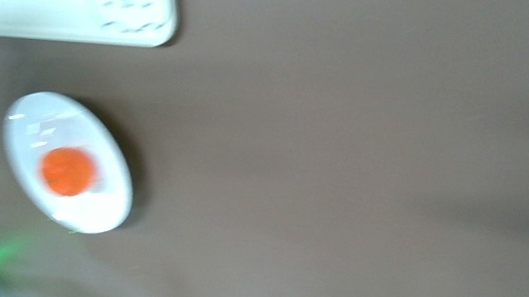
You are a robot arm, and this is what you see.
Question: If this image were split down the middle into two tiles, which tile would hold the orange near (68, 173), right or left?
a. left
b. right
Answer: a. left

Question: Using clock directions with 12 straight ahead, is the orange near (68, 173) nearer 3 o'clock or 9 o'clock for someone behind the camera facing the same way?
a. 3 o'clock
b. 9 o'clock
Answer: b. 9 o'clock

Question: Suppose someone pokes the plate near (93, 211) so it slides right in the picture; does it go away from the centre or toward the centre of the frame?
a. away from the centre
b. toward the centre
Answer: b. toward the centre

